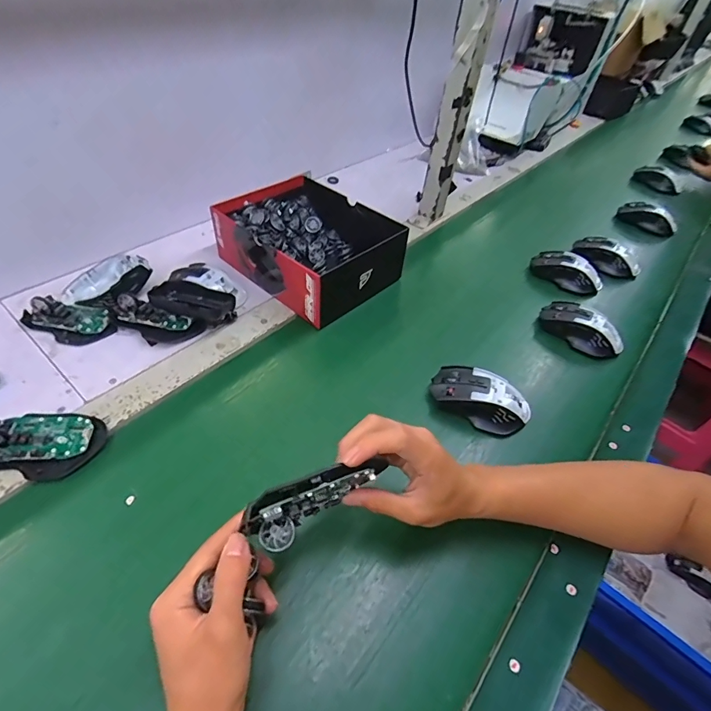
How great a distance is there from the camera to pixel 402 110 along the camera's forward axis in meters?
0.880

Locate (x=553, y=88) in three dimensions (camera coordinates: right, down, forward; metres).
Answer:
(0.500, -0.674, 1.020)

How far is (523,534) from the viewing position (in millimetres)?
389

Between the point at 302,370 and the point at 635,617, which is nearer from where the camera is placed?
the point at 302,370

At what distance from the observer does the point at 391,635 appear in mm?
329

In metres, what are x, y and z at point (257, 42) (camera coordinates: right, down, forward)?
(-0.197, -0.631, 0.813)

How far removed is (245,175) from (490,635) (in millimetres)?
1037

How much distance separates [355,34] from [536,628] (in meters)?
0.959

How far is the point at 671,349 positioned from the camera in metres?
0.575

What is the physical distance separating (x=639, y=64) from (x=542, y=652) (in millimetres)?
2135

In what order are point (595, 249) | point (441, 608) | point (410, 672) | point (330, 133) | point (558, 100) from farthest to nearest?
point (558, 100) → point (330, 133) → point (595, 249) → point (441, 608) → point (410, 672)

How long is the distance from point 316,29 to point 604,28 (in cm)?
91.1

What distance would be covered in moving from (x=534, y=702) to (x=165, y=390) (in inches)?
17.97

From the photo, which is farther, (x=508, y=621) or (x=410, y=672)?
(x=508, y=621)

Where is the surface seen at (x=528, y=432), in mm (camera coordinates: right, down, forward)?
(233, 104, 545)

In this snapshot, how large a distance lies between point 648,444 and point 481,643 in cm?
30.6

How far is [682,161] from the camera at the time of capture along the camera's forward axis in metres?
1.055

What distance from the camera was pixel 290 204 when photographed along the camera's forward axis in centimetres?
69.0

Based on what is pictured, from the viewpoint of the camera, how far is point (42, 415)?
16.72 inches

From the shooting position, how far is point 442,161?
2.293 feet

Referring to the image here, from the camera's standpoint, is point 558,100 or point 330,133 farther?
point 558,100

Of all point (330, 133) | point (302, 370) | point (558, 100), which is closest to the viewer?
point (302, 370)

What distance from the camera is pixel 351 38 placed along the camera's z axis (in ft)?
2.556
